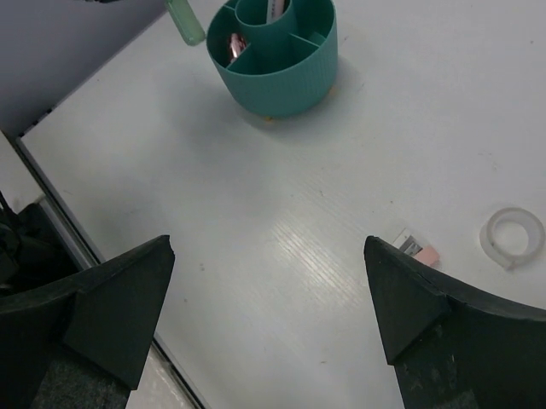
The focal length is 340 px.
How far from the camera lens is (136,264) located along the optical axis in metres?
0.113

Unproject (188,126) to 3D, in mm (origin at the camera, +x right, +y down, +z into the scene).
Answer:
(-127, -105, 464)

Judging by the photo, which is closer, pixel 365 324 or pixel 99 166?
pixel 365 324

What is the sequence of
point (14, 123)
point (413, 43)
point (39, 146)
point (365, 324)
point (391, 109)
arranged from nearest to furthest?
1. point (365, 324)
2. point (391, 109)
3. point (413, 43)
4. point (39, 146)
5. point (14, 123)

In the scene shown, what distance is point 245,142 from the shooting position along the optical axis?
17.08 inches

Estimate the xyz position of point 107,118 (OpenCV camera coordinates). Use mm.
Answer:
(-263, -128, 506)

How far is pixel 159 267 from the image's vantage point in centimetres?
13.4

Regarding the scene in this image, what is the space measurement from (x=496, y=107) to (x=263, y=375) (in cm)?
38.7

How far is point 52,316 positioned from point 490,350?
8.8cm

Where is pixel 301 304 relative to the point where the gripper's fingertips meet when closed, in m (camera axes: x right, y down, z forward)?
(0.027, 0.086, 0.194)

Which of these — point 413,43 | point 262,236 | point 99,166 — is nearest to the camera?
point 262,236

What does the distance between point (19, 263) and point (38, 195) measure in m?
0.147

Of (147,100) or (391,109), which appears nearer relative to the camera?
(391,109)

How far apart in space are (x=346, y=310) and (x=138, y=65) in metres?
0.487

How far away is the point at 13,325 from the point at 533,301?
1.225 feet

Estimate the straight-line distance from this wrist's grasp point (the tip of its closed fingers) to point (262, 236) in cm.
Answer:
23.2

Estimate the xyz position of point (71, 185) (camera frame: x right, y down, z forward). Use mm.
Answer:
(-297, -24, 471)

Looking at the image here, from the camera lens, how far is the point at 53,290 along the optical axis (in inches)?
3.36

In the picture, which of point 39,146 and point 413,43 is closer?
point 413,43

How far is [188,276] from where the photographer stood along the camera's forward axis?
1.250 ft

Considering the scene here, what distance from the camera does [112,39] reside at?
1.924ft

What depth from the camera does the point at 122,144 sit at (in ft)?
1.571

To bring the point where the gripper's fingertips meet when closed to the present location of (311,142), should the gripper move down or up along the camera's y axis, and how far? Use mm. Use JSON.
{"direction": "up", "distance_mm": 92}

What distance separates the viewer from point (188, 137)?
457mm

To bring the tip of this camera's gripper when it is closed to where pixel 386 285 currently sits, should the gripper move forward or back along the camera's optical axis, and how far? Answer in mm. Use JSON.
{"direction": "back", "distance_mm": 30}

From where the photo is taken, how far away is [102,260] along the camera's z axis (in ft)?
1.357

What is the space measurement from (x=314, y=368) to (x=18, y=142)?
1.842 ft
